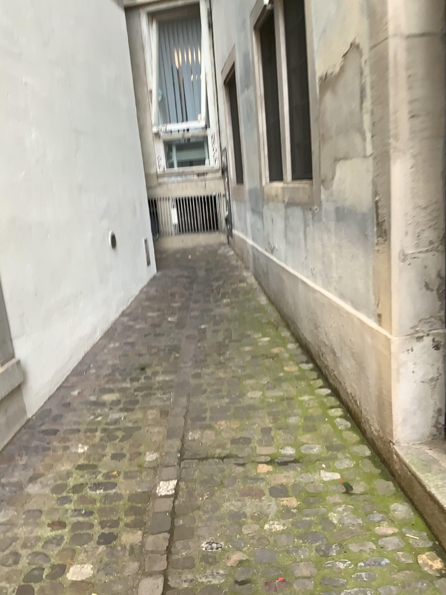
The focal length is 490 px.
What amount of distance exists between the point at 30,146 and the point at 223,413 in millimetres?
1986

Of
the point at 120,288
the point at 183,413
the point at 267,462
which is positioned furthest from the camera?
the point at 120,288

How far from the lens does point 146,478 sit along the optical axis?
88.1 inches

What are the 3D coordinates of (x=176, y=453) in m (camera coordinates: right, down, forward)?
(-0.22, 0.79, 2.41)

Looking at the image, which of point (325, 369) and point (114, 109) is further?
point (114, 109)

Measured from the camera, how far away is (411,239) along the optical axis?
1.90 m

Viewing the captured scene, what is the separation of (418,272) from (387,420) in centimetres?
68

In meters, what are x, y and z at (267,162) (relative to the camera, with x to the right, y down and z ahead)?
(0.39, -1.12, 4.31)

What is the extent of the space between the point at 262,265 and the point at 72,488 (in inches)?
118

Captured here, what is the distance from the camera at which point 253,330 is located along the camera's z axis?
387cm

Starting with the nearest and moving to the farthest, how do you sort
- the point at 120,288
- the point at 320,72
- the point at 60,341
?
the point at 320,72 → the point at 60,341 → the point at 120,288

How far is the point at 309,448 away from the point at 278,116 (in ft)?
8.57

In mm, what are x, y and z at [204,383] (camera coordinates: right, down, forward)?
(-110, 578, 3086)

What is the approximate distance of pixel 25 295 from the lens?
2.88m

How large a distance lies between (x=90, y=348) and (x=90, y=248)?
31.7 inches

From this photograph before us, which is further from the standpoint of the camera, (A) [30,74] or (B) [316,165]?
(A) [30,74]

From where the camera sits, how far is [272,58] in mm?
3889

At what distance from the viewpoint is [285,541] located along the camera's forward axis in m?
1.84

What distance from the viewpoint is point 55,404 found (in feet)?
9.64

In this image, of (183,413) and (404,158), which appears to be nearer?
(404,158)

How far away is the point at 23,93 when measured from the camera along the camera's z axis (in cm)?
299

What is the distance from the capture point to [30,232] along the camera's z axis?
2.97 metres

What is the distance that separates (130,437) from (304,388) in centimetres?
104
